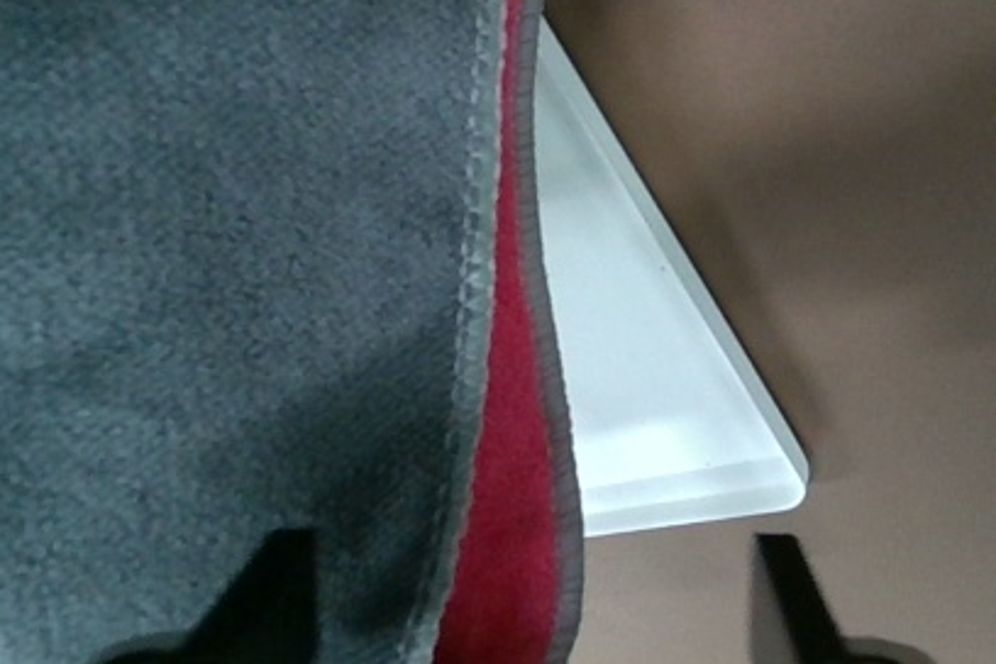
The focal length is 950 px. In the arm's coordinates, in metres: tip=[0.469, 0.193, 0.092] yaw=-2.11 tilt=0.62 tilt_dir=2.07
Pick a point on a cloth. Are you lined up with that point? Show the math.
Cloth: at (176, 255)
Where the gripper would land if lowered vertically: (534, 568)
Gap right in the image ≈ -0.048 m
Gap up in the image ≈ 0.063 m
Image right, in the arm's axes = (cos(yaw), sin(yaw)) = (cos(-2.11), sin(-2.11)) = (-0.513, -0.858)
Image up, in the arm's axes = (-sin(yaw), cos(yaw)) = (0.858, -0.513)
Move = gap right × image right + gap up × image up = -0.048 × (-0.513, -0.858) + 0.063 × (0.858, -0.513) = (0.079, 0.009) m
Goal = tip + move = (0.469, 0.193) + (0.079, 0.009) = (0.548, 0.202) m
Length of the move = √(0.079² + 0.009²) = 0.080 m
Lined up (within 0.02 m)? 0.080 ≥ 0.02, so no
